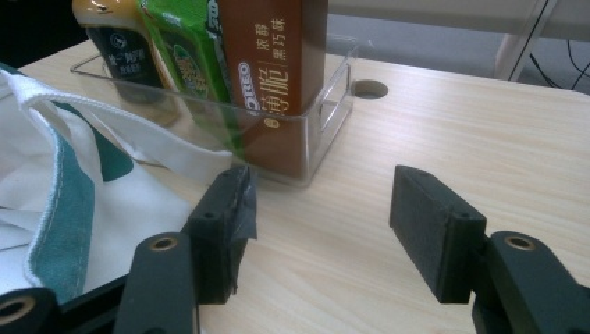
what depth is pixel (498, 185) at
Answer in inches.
10.4
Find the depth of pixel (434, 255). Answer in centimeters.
7.7
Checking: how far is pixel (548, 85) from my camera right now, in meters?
1.511
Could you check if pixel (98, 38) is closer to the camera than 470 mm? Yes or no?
Yes.
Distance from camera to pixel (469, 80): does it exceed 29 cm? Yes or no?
Yes.
